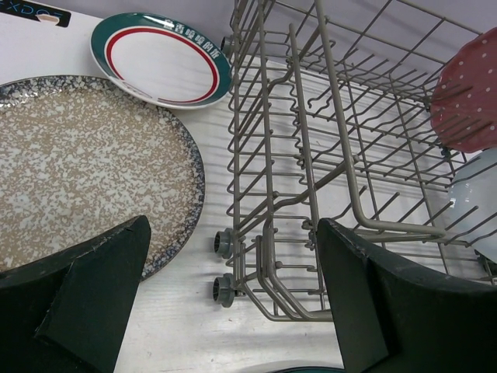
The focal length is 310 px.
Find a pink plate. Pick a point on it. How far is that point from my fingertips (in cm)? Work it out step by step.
Where the fingertips would meet: at (231, 223), depth ≈ 14.9 cm
Pink plate: at (464, 95), depth ≈ 51.7 cm
Forward = object depth − fingertip depth = 51.7 − 14.9 = 36.8 cm
Right of the fingertips ≈ 38.6 cm
Down from the fingertips ≈ -17.8 cm
Total distance = √(forward² + right² + down²) = √(36.8² + 38.6² + (-17.8)²) = 56.2 cm
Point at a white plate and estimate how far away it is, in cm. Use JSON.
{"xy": [474, 188], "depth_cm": 48.3}
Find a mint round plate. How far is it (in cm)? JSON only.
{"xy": [158, 58], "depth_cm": 45.0}
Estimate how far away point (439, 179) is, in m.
0.551
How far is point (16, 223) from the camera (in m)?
0.298
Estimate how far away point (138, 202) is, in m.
0.350
